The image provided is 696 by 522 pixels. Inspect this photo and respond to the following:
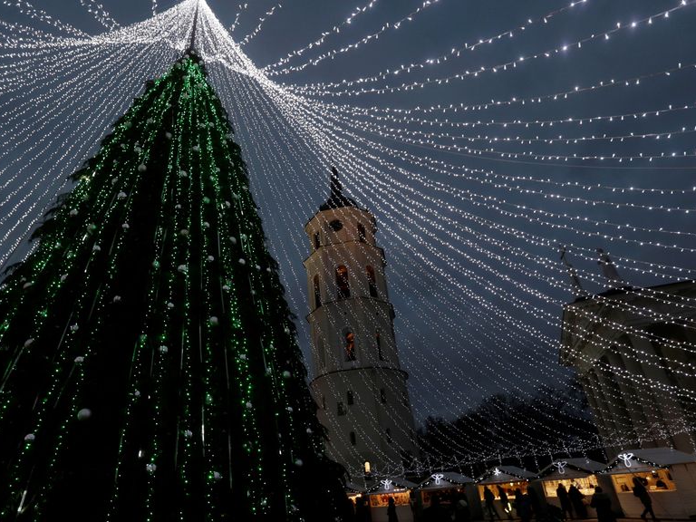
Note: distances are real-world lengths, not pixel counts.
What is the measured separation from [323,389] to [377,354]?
366 cm

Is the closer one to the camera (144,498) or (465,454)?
(144,498)

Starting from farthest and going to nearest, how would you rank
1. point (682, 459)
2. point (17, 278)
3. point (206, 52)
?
point (682, 459)
point (206, 52)
point (17, 278)

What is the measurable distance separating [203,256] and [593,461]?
18.8 meters

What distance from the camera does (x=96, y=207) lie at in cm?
407

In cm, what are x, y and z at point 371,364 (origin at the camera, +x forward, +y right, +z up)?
(2393, 116, -582)

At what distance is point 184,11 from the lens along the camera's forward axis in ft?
22.0

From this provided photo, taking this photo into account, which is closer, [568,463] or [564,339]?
[568,463]

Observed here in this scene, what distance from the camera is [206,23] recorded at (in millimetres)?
7186

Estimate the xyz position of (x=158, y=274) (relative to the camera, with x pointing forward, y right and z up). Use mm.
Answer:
(3703, -1747, -121)

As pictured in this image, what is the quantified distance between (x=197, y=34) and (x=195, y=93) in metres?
1.94

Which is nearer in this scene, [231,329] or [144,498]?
[144,498]

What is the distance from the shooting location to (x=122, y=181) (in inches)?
170

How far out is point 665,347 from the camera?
66.9ft

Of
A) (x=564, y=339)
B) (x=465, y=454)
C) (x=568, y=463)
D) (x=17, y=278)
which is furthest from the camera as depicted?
(x=465, y=454)

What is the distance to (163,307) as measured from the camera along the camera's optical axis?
11.7 feet

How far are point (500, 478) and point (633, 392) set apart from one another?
7672 mm

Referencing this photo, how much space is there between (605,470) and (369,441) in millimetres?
10259

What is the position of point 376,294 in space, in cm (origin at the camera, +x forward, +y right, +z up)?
(2660, 163, -212)

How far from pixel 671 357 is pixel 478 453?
20008 mm

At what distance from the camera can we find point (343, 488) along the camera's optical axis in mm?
4559

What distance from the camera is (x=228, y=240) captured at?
450 cm

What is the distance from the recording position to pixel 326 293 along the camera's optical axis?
2646cm
